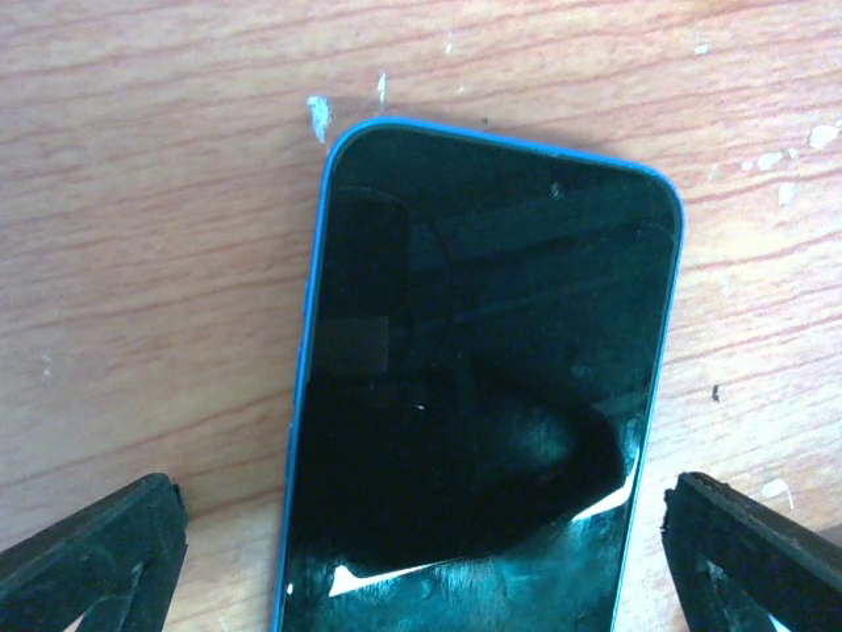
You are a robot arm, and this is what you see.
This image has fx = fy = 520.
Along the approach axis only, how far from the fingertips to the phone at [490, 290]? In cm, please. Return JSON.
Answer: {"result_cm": 1.9}
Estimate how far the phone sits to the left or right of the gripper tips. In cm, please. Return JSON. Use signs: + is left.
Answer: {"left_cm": -1.2}
